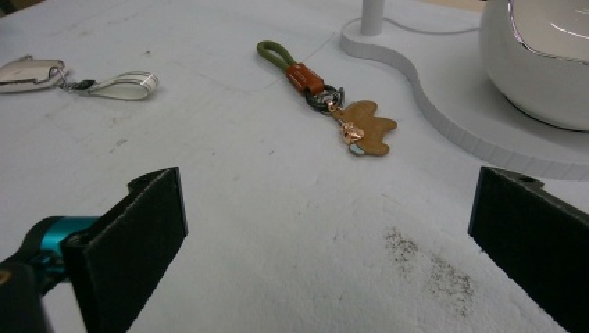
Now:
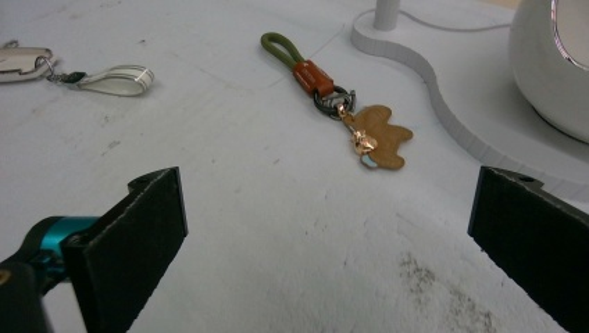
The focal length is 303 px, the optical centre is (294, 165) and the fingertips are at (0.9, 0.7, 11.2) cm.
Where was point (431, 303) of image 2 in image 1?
[414, 270]
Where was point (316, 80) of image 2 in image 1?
[308, 80]
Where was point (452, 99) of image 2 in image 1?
[432, 92]
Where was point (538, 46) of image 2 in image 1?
[503, 44]
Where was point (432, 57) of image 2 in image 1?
[415, 57]
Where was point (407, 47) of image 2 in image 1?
[392, 50]
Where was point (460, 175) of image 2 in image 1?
[441, 159]
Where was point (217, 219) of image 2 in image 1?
[217, 204]
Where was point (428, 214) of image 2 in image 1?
[411, 193]
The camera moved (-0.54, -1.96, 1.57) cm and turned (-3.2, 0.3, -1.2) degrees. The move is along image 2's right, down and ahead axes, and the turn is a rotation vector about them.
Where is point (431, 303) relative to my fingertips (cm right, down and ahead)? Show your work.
Same point in image 1: (414, 270)
Lens distortion: small
With the camera's turn undone = (414, 270) rotated by (3.2, -0.3, 1.2) degrees = (408, 254)
Shift in y = 254 − 303 = -49 px
Pixels from centre = 254 − 165 = 89 px
Depth = (focal length × move down − pixels from centre × move ahead) / shift = (303 × (-1.96) − 89 × 1.57) / (-49) = (-593.88 − 139.73) / (-49) = -733.61 / (-49) = 15.0 cm
Right of the camera = (x − centre x) × depth / focal length = (431 − 294) × 15.0 / 303 = 6.8 cm
Down from the camera = (y − centre y) × depth / focal length = (303 − 165) × 15.0 / 303 = 6.8 cm
From the fingertips = (right, down, depth) − fingertips = (6.8, 6.8, 15.0) − (0.9, 0.7, 11.2) = (5.9, 6.1, 3.8) cm
Between the fingers? no
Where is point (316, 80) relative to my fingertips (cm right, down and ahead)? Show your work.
Same point in image 1: (308, 80)
Lens distortion: small
With the camera's turn undone = (308, 80) rotated by (3.2, -0.3, 1.2) degrees = (309, 62)
Shift in y = 62 − 80 = -18 px
Pixels from centre = 62 − 165 = -103 px
Depth = (focal length × move down − pixels from centre × move ahead) / shift = (303 × (-1.96) − (-103) × 1.57) / (-18) = (-593.88 − (-161.71)) / (-18) = -432.17 / (-18) = 24.0 cm
Right of the camera = (x − centre x) × depth / focal length = (316 − 294) × 24.0 / 303 = 1.7 cm
Down from the camera = (y − centre y) × depth / focal length = (80 − 165) × 24.0 / 303 = -6.7 cm
From the fingertips = (right, down, depth) − fingertips = (1.7, -6.7, 24.0) − (0.9, 0.7, 11.2) = (0.8, -7.4, 12.8) cm
Between the fingers? no
